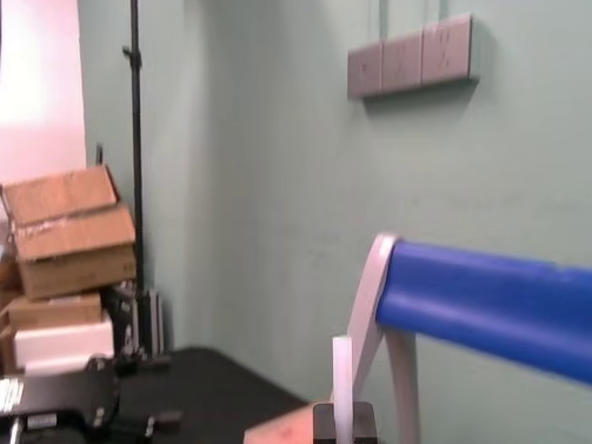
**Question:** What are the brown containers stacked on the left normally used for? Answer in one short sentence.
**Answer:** They are normally used for storing or shipping things.

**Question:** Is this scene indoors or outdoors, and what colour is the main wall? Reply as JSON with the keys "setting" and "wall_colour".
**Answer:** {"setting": "indoors", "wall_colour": "pale green"}

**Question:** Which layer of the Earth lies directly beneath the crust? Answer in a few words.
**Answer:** The mantle.

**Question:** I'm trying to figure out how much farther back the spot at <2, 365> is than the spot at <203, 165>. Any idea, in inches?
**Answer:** 21.9 inches

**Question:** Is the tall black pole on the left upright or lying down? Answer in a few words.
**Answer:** It is upright.

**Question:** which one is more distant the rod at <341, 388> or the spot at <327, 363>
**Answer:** the spot at <327, 363>

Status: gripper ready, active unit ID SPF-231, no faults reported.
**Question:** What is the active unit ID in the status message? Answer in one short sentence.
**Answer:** The active unit ID is SPF-231.

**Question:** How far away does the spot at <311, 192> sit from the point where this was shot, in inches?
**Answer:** 41.7 inches

